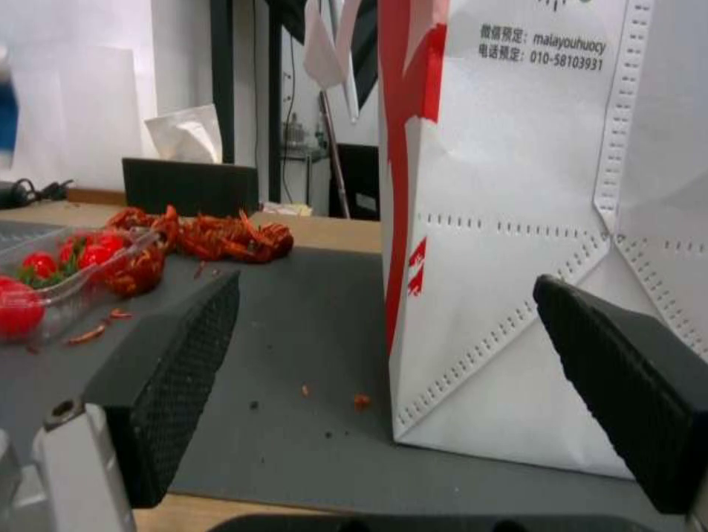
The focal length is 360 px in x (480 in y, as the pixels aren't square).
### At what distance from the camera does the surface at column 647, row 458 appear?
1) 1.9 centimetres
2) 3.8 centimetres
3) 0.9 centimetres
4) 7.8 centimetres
4)

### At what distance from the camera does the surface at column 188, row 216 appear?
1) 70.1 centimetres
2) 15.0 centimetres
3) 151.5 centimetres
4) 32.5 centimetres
1)

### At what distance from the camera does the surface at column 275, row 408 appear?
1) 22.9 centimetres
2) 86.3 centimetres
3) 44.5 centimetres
1)

